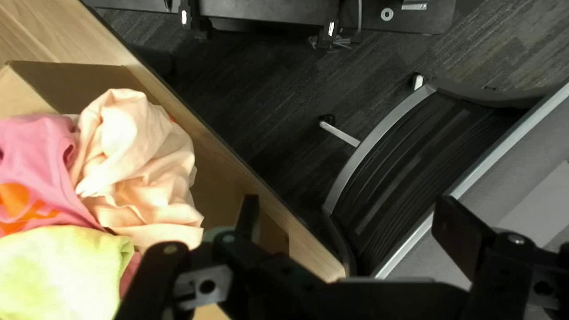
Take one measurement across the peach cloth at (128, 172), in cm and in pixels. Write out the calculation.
Physical size ≈ 12.9 cm
Endpoints: (71, 180), (193, 163)
Size in pixels = √((193 − 71)² + (180 − 163)²) = 123 px
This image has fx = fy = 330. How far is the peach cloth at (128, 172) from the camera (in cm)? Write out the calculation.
Distance = focal length × physical size / size in pixels = 330 × 12.9 / 123 = 34.6 cm
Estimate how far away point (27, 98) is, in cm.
35.7
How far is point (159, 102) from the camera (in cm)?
61.7
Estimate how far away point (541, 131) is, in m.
0.279
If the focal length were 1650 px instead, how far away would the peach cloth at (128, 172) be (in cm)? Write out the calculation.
Distance = focal length × physical size / size in pixels = 1650 × 12.9 / 123 = 173.0 cm
